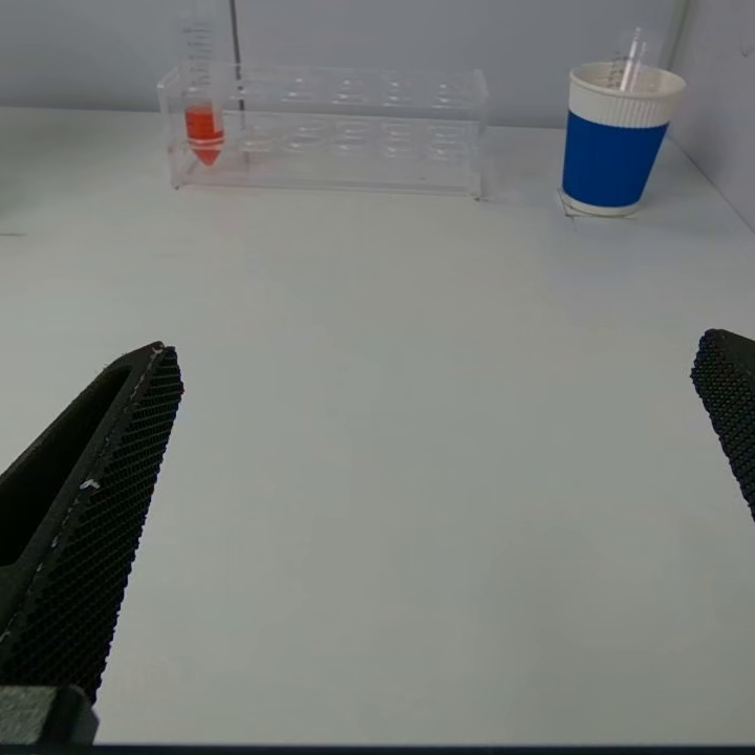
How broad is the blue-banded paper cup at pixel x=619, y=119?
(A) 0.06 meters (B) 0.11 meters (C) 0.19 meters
A

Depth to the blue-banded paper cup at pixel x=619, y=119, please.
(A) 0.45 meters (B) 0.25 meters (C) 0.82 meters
A

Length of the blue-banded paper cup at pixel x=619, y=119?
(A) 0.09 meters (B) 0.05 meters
A

